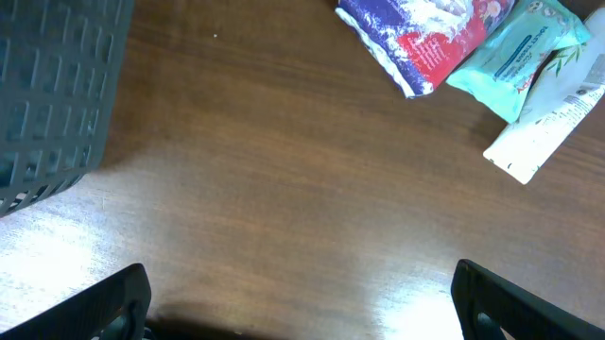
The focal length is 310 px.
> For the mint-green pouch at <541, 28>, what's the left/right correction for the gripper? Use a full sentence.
The left/right gap between the gripper fingers and the mint-green pouch at <541, 28> measures 0.239 metres to the right.
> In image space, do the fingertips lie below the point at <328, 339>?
No.
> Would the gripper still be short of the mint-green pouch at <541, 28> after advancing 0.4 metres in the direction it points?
No.
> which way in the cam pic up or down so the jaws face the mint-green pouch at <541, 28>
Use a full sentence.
In the camera picture, the vertical way to aim at the mint-green pouch at <541, 28> is up.
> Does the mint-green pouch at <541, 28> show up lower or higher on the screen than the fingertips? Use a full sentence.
The mint-green pouch at <541, 28> is higher in the 2D image.
